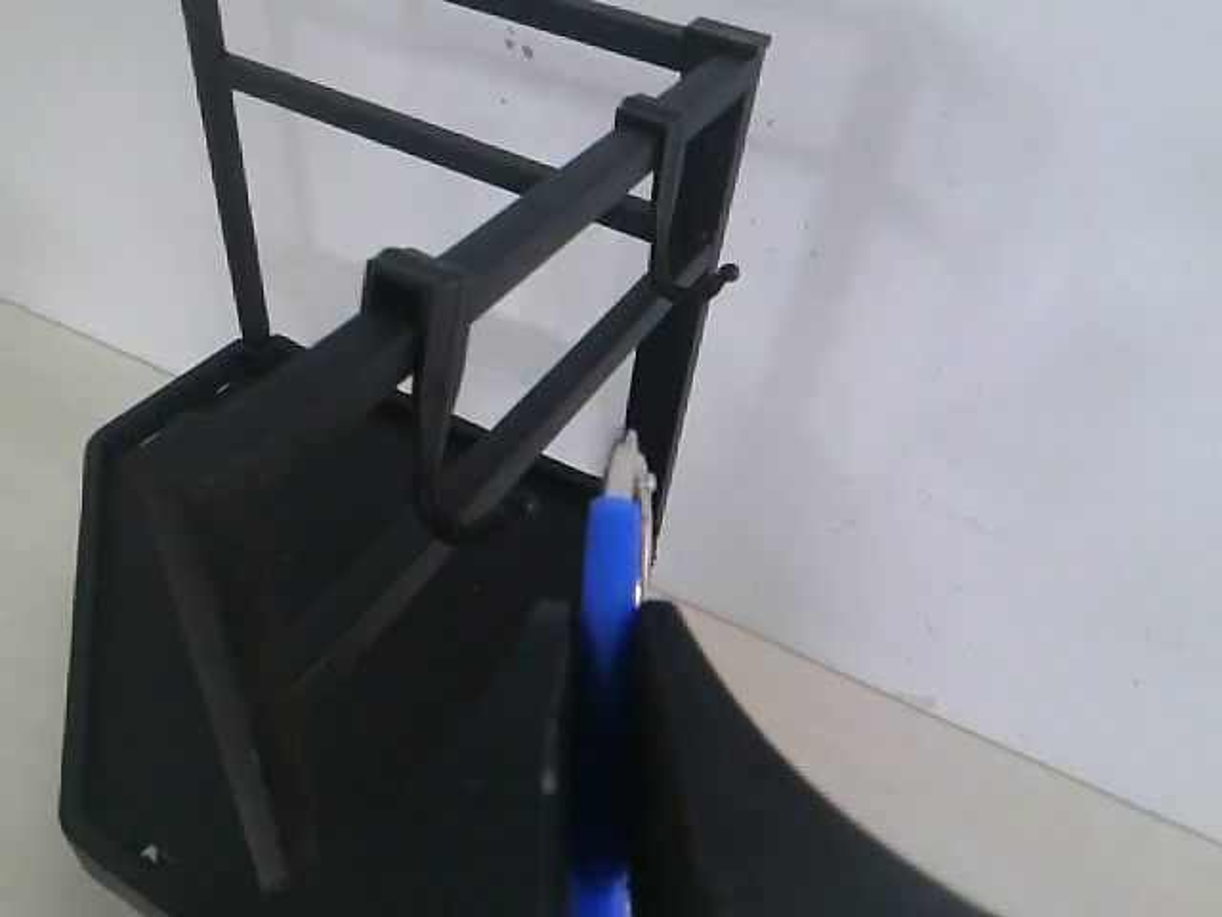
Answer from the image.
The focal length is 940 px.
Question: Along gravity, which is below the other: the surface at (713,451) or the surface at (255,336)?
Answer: surface at (713,451)

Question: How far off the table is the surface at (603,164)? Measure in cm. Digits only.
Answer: 38.5

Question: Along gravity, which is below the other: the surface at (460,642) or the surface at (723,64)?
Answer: surface at (460,642)

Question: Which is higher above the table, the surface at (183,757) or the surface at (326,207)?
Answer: surface at (326,207)

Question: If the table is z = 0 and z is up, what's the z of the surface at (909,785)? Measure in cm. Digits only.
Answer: 0.0

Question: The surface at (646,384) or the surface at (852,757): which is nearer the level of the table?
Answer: surface at (852,757)

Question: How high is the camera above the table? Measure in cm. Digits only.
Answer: 47.9

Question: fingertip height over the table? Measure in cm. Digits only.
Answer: 37.8

